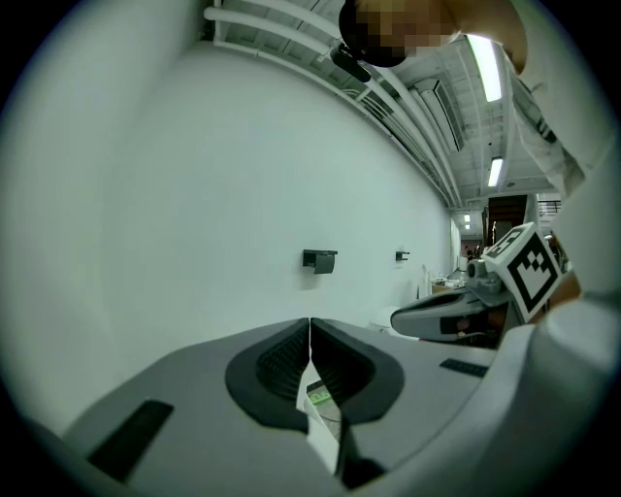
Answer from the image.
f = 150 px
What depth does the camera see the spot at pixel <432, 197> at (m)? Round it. 2.39 metres.
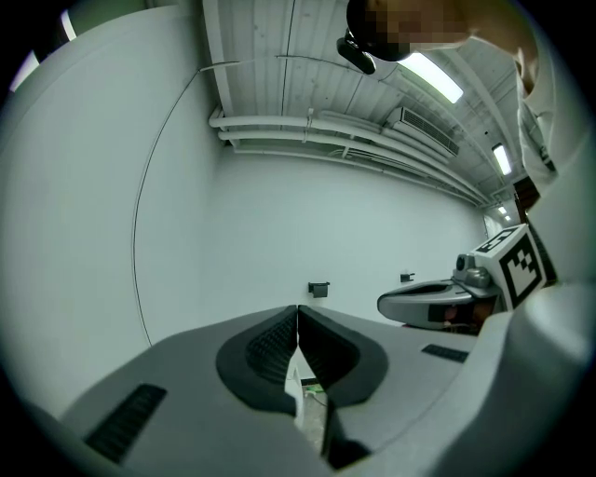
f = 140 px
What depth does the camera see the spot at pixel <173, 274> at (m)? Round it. 0.79 metres.
